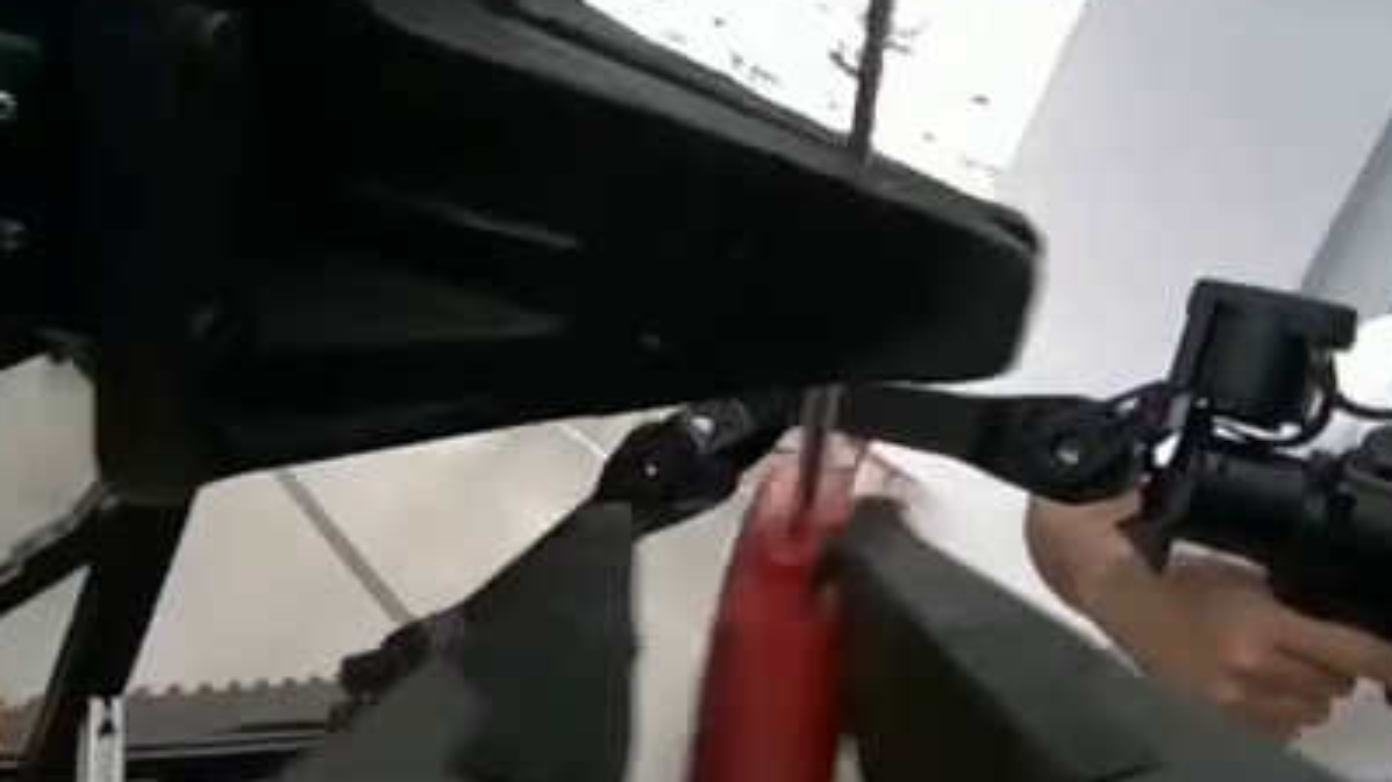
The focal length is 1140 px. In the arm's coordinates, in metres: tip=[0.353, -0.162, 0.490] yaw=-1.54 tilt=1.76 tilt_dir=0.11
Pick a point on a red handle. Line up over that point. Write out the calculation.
Red handle: at (755, 706)
Spot straight below the gripper: (744, 564)
Error right in the image: about 0.004 m
Error up in the image: about -0.013 m
Image right, in the arm's axes = (cos(yaw), sin(yaw)) = (cos(-1.54), sin(-1.54)) = (0.031, -1.000)
Image up, in the arm's axes = (-sin(yaw), cos(yaw)) = (1.000, 0.031)
Move = error right * image right + error up * image up = 0.004 * (0.031, -1.000) + (-0.013) * (1.000, 0.031) = (-0.013, -0.004) m
Target = tip + move = (0.353, -0.162) + (-0.013, -0.004) = (0.340, -0.166) m
Length of the move = sqrt((-0.013)^2 + (-0.004)^2) = 0.014 m
Lined up already (within 0.02 m)? 0.014 < 0.02, so yes
